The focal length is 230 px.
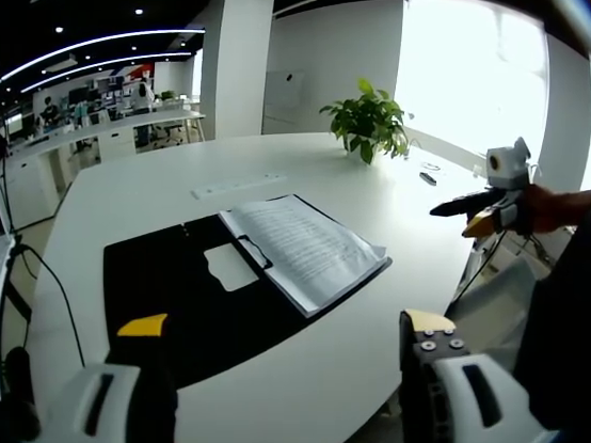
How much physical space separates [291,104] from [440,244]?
3221mm

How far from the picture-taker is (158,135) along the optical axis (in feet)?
11.74

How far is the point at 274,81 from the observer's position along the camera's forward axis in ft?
10.28

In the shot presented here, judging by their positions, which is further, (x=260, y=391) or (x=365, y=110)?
(x=365, y=110)

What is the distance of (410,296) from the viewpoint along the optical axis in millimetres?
339

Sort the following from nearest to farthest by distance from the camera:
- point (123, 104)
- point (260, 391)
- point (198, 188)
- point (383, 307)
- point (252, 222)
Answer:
point (260, 391) → point (383, 307) → point (252, 222) → point (198, 188) → point (123, 104)

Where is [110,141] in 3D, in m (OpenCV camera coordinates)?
(-1.810, -0.776, 1.542)

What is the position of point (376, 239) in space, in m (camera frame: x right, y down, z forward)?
(0.179, 0.041, 0.475)

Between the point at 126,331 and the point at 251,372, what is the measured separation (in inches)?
7.71

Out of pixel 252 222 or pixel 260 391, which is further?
pixel 252 222

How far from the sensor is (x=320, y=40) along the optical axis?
95.67 inches

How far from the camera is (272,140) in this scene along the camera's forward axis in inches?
45.56

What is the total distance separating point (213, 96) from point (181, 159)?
2.18 meters

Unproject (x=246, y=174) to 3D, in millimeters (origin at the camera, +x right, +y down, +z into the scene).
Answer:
(-156, -151, 703)

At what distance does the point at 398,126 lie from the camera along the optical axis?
84.5cm

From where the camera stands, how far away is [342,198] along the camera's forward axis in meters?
0.63

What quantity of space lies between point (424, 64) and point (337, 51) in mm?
1199

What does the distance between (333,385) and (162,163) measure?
87.2 cm

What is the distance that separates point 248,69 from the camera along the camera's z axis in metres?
2.42

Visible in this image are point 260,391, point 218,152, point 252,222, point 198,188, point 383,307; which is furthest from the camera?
point 218,152

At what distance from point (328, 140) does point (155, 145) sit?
371.5cm

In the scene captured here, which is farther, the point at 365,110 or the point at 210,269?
the point at 365,110

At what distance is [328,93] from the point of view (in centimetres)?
269.8
